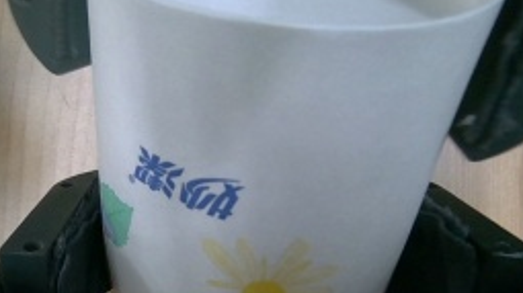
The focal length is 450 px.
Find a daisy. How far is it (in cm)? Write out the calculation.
Location: (265, 287)
Opposite edges: (218, 286), (329, 286)
Size in the image = 329 - 218 = 111 px
True size ~ 1.5 cm
Depth = focal length * true size / size in the image = 450 * 1.5 / 111 = 6.1 cm
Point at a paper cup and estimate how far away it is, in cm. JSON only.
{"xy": [286, 60], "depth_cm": 4.1}
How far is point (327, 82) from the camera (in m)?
0.042
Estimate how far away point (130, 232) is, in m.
0.062
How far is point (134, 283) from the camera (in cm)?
6.7
